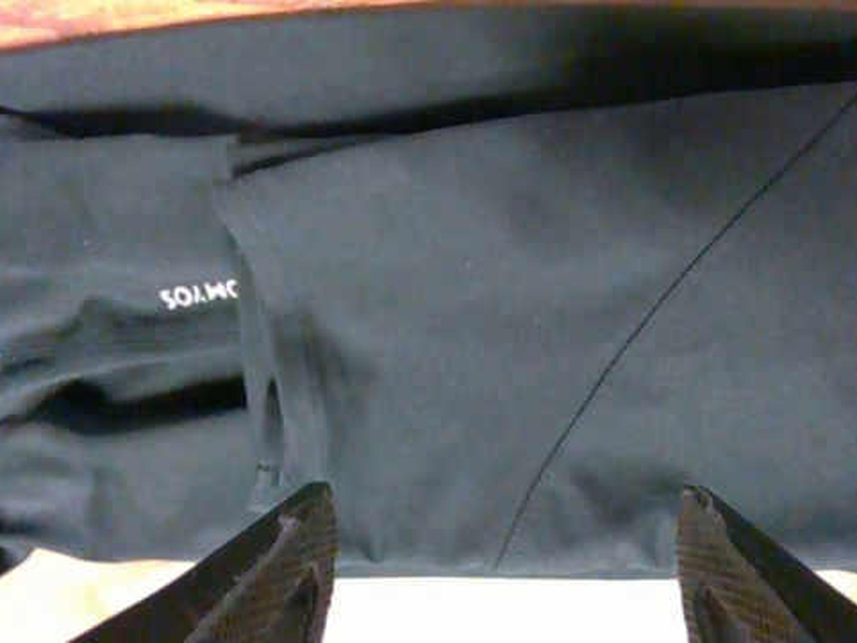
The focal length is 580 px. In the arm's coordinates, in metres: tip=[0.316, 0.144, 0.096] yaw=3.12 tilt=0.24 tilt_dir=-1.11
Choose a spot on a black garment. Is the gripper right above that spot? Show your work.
Black garment: pixel (723, 288)
Spot straight below the gripper: (544, 353)
Offset right in the picture ≈ 0.057 m
Offset up in the picture ≈ 0.024 m
Picture right, in the arm's axes = (cos(yaw), sin(yaw)) = (cos(3.12), sin(3.12)) = (-1.000, 0.022)
Picture up, in the arm's axes = (-sin(yaw), cos(yaw)) = (-0.022, -1.000)
Move = offset right × picture right + offset up × picture up = 0.057 × (-1.000, 0.022) + 0.024 × (-0.022, -1.000) = (-0.058, -0.023) m
Target = tip + move = (0.316, 0.144) + (-0.058, -0.023) = (0.258, 0.121) m
Distance to move = √((-0.058)² + (-0.023)²) = 0.062 m
Lined up (within 0.02 m)? 0.062 ≥ 0.02, so no
